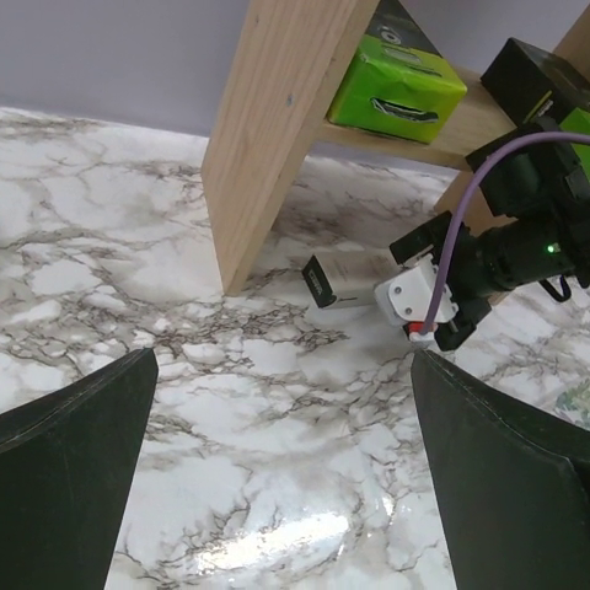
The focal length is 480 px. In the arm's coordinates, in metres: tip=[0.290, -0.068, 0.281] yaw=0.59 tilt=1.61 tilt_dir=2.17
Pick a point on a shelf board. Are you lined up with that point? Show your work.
Shelf board: at (478, 122)
Spot straight below the gripper: (150, 566)
Error right in the image ≈ 0.217 m
Error up in the image ≈ 0.376 m
Image right, in the arm's axes = (cos(yaw), sin(yaw)) = (cos(0.59), sin(0.59)) = (0.831, 0.556)
Image up, in the arm's axes = (-sin(yaw), cos(yaw)) = (-0.556, 0.831)
Move = error right * image right + error up * image up = 0.217 * (0.831, 0.556) + 0.376 * (-0.556, 0.831) = (-0.029, 0.433) m
Goal = tip + move = (0.290, -0.068) + (-0.029, 0.433) = (0.261, 0.365) m
Length of the move = sqrt((-0.029)^2 + 0.433^2) = 0.434 m
Lined up (within 0.02 m)? 0.434 >= 0.02, so no
